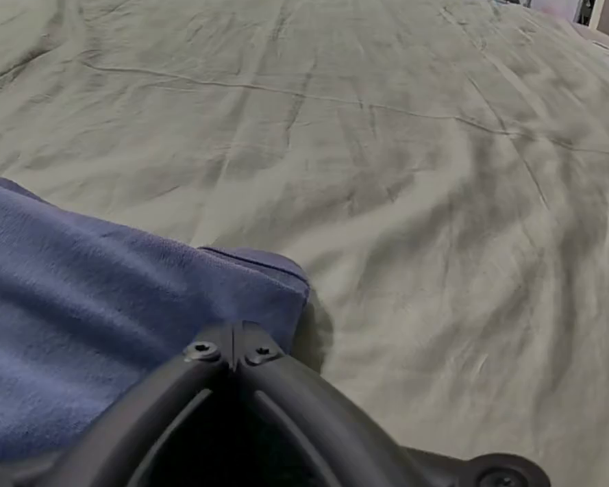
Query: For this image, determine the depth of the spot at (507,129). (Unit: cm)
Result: ~27.7 centimeters
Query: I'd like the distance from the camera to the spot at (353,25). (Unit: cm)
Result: ~41.3 centimeters
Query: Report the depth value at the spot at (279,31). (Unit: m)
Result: ~0.363 meters
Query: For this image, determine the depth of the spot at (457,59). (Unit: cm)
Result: ~37.9 centimeters
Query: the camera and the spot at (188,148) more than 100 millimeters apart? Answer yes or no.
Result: yes
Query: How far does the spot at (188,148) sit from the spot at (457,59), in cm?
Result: ~33.0 centimeters
